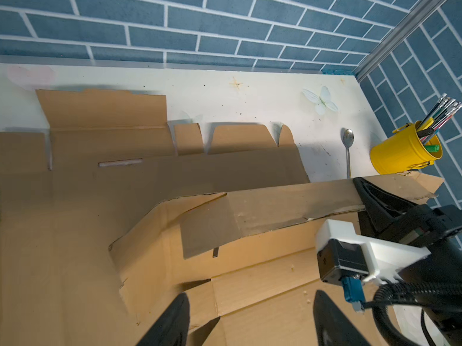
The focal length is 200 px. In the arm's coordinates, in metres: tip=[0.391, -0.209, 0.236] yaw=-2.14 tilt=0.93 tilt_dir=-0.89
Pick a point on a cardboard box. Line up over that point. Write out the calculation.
Cardboard box: at (73, 199)
Spot straight below the gripper: (186, 286)
Gap right in the image ~ -0.157 m
Gap up in the image ~ 0.101 m
Image right, in the arm's axes = (cos(yaw), sin(yaw)) = (cos(-2.14), sin(-2.14)) = (-0.539, -0.842)
Image up, in the arm's axes = (-sin(yaw), cos(yaw)) = (0.842, -0.539)
Move = gap right * image right + gap up * image up = -0.157 * (-0.539, -0.842) + 0.101 * (0.842, -0.539) = (0.170, 0.078) m
New position = tip + move = (0.391, -0.209) + (0.170, 0.078) = (0.561, -0.131) m
Distance to move = sqrt(0.170**2 + 0.078**2) = 0.187 m
Lined up before moving (within 0.02 m)? 0.187 >= 0.02, so no
